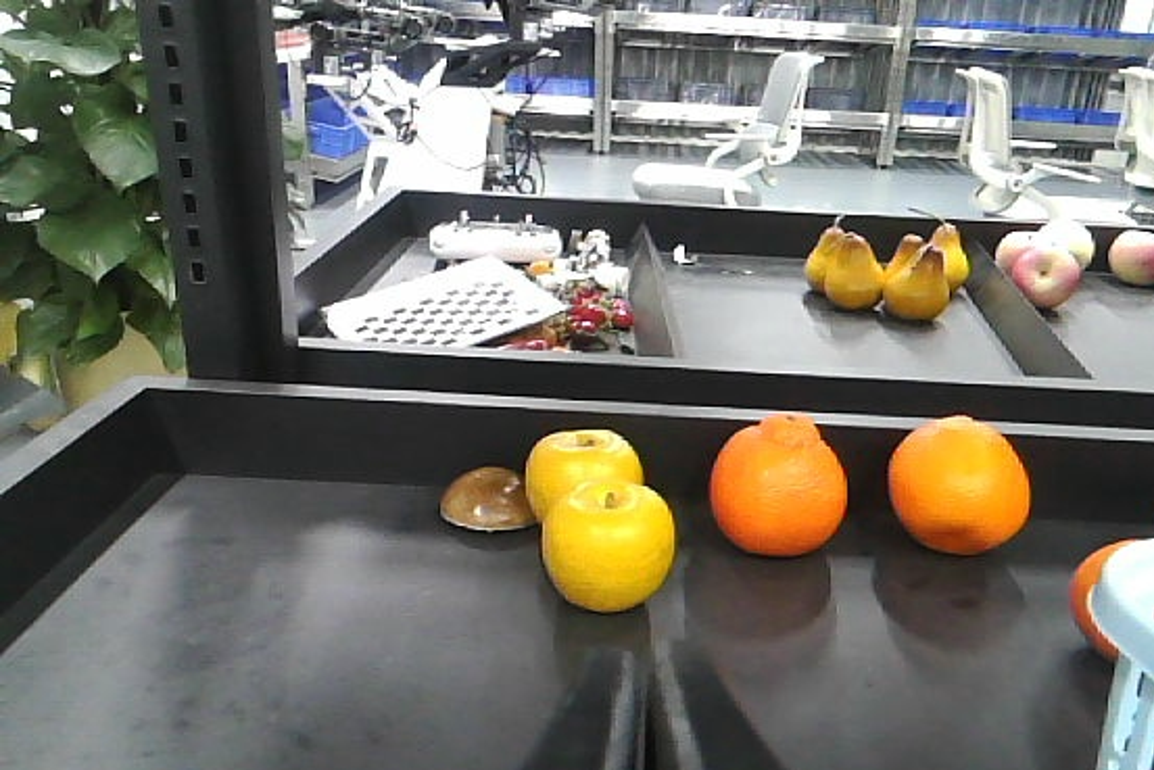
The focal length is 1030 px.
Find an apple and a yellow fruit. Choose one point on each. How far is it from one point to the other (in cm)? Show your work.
Apple: pixel (1138, 251), depth: about 143.6 cm
Yellow fruit: pixel (610, 537), depth: about 61.9 cm
Gap in the image plane: about 78.5 cm
Depth gap = 143.6 - 61.9 = 81.7 cm
Straight-line distance = sqrt(gap in the image plane^2 + depth gap^2) = sqrt(78.5^2 + 81.7^2) = 113.3 cm
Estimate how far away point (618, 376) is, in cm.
88.1
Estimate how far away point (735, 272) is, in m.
1.454
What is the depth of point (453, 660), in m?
0.591
